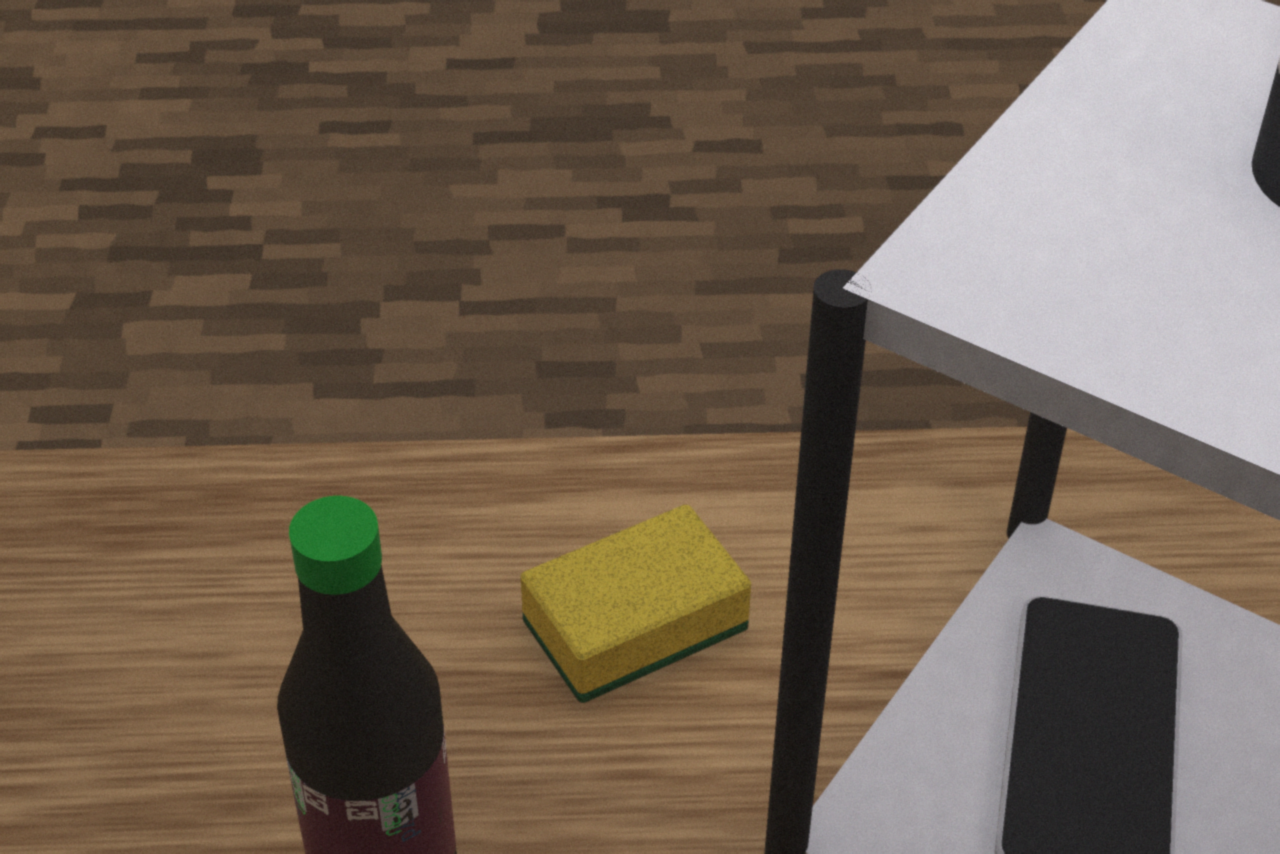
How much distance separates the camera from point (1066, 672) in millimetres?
905

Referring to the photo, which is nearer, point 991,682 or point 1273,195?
point 1273,195

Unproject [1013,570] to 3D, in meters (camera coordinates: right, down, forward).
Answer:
(0.176, 0.068, 0.958)

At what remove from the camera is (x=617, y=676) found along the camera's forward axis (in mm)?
921

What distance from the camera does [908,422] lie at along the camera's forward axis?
2.371 metres

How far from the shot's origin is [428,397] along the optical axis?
7.862 feet

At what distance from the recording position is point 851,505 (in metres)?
1.010

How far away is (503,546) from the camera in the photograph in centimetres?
99.0

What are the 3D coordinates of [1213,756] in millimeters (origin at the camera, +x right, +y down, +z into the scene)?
(249, 143, 883)

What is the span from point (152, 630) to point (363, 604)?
0.951 ft

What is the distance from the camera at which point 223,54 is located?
113.83 inches

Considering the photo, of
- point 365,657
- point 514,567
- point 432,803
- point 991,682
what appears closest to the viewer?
point 365,657

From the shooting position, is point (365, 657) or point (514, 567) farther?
point (514, 567)

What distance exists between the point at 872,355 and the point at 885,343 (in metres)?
1.826

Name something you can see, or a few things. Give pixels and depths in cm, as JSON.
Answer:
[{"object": "bottle", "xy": [359, 700], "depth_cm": 71.9}]

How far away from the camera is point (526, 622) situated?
0.951 metres

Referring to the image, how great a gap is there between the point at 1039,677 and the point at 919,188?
1.841m
